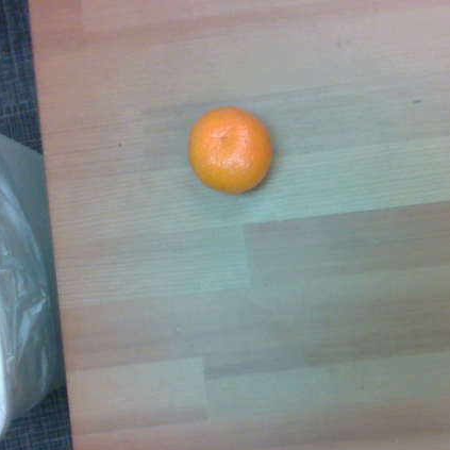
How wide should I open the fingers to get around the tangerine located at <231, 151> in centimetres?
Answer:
about 5.1 cm
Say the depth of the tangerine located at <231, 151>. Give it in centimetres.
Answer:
about 39.0 cm
